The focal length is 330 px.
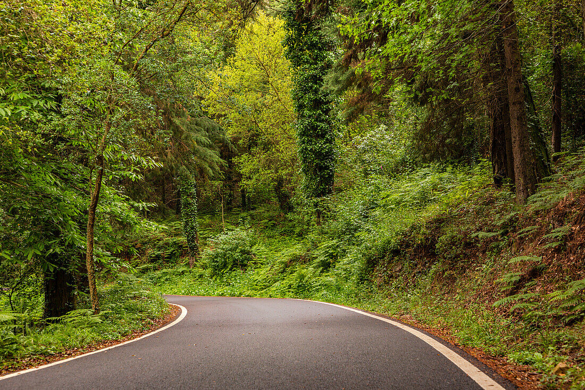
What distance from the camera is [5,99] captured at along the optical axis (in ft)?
21.4

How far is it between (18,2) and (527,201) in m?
10.4

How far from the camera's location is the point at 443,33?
674cm

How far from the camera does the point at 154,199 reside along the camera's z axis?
1516cm

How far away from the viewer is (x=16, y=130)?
605cm

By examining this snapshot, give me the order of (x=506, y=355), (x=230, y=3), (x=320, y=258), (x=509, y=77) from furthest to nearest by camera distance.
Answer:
(x=320, y=258)
(x=230, y=3)
(x=509, y=77)
(x=506, y=355)

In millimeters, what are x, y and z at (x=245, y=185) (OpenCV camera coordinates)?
(-3787, -736, 26953)

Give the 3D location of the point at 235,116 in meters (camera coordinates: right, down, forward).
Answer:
(-4.29, -5.93, 25.11)

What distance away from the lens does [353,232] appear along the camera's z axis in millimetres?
14461

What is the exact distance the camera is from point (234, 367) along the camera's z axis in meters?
3.84

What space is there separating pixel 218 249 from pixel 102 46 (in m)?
14.1

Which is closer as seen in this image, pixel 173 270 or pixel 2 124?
pixel 2 124

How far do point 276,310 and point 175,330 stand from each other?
2916 millimetres

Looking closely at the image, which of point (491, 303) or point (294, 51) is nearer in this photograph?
point (491, 303)

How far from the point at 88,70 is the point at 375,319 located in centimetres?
779

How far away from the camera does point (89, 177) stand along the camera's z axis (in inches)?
301

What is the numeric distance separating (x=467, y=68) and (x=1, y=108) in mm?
9763

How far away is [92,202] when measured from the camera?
732 centimetres

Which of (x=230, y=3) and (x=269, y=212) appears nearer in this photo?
(x=230, y=3)

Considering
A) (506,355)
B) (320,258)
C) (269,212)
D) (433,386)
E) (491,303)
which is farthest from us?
(269,212)

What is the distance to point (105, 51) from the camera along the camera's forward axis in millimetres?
6867

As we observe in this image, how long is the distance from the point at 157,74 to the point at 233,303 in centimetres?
850

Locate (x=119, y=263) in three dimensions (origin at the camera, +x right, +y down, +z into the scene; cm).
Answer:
(-432, 170, 829)
